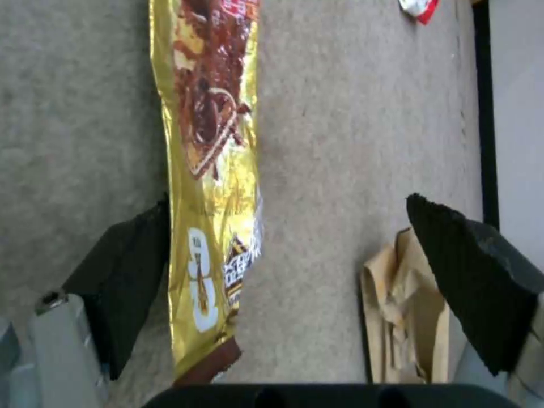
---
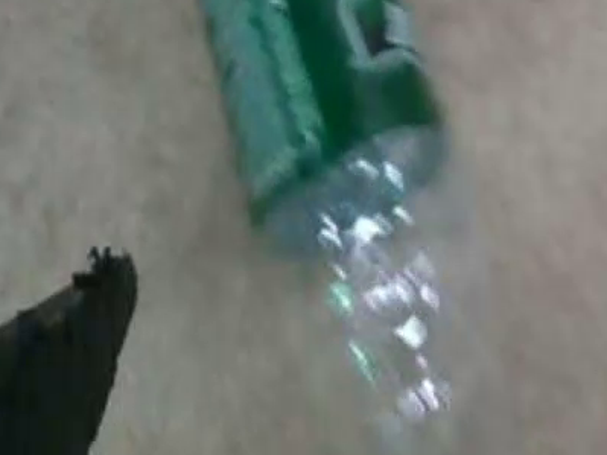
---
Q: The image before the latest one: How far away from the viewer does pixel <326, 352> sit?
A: In camera coordinates, pixel <326, 352> has a depth of 21.4 centimeters.
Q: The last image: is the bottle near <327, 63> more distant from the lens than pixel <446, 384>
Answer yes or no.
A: No
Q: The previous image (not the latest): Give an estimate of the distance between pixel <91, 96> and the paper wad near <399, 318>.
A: As the crow flies, pixel <91, 96> to the paper wad near <399, 318> is 26.5 centimeters.
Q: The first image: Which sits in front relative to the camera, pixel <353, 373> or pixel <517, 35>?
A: Of pixel <353, 373> and pixel <517, 35>, nearest the camera position is pixel <353, 373>.
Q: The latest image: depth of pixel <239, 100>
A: Pixel <239, 100> sits 20.3 centimeters from the camera.
